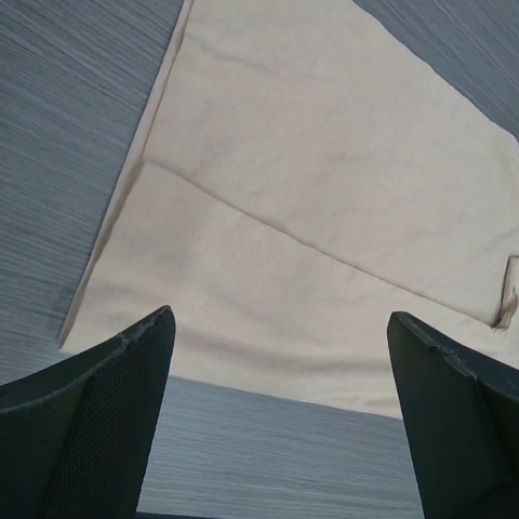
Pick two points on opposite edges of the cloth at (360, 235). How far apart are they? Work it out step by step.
Real size ≈ 32.0 cm
Endpoints: (323, 403), (402, 47)
Size in pixels = sqrt((402 - 323)^2 + (403 - 47)^2) = 365 px
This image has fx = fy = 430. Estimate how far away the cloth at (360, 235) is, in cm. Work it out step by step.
Distance from the camera = focal length * real size / size in pixels = 430 * 32.0 / 365 = 37.7 cm
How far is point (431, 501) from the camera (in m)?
0.103
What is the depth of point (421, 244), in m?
0.409
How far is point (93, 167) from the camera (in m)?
0.262
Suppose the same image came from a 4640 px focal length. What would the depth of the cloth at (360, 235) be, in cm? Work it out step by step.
Distance from the camera = focal length * real size / size in pixels = 4640 * 32.0 / 365 = 406.8 cm
